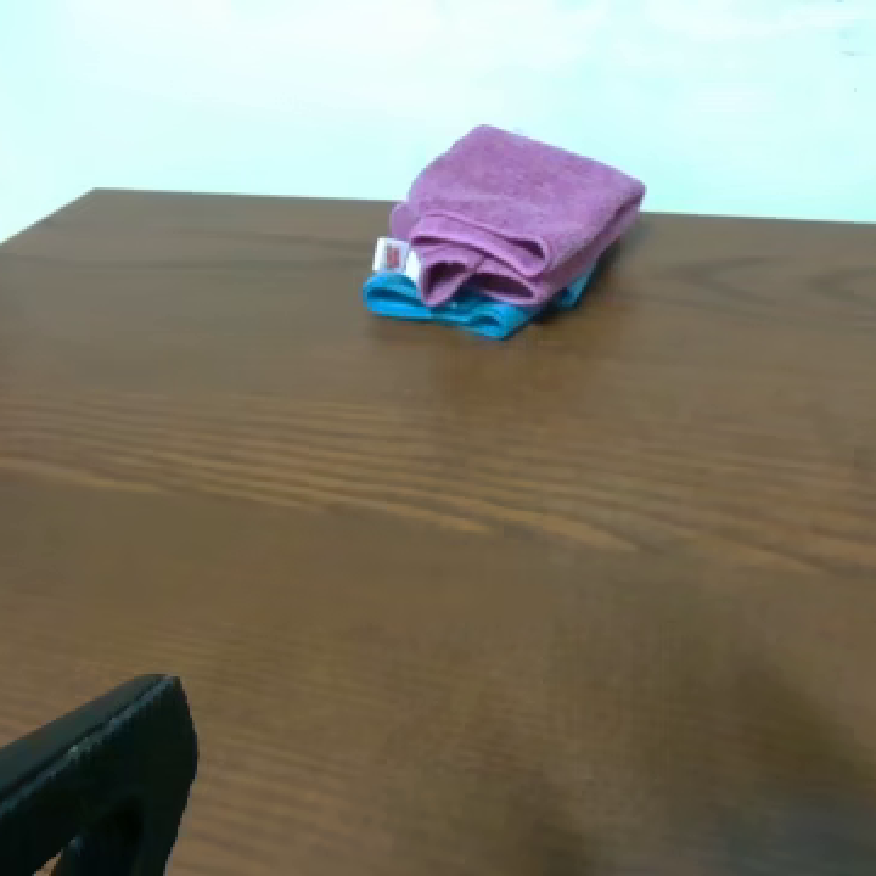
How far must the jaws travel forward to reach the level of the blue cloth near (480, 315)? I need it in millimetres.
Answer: Something like 377 millimetres.
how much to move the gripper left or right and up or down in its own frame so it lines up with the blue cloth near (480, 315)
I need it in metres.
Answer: The in-plane displacement from the gripper axis to the blue cloth near (480, 315) amounts to 0.040 metres left and 0.066 metres down.
